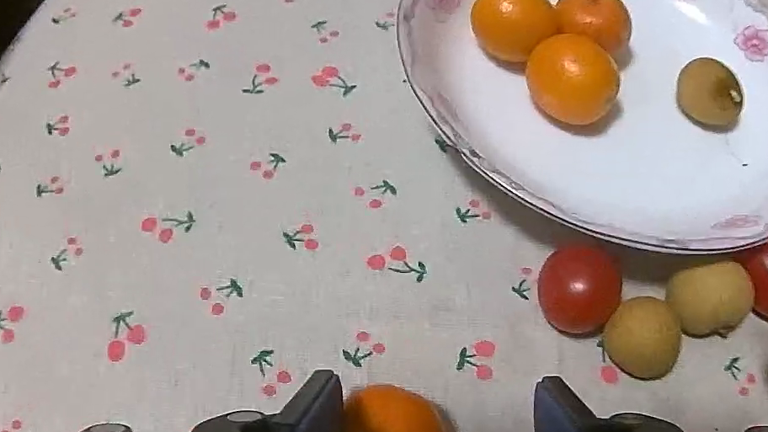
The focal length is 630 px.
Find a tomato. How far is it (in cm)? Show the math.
Location: (578, 279)
Edges: (579, 245), (579, 333)
Size in pixels = 333 - 245 = 88 px
Actual size ~ 2.8 cm
Distance from the camera = focal length * actual size / size in pixels = 630 * 2.8 / 88 = 20.0 cm
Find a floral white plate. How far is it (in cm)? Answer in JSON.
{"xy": [648, 180], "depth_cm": 23.5}
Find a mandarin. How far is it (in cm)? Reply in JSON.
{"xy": [513, 16], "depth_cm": 23.3}
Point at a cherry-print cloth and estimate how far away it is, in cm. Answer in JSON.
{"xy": [194, 195], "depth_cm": 21.4}
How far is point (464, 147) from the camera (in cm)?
19.6
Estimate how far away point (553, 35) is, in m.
0.24
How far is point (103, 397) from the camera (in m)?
0.17
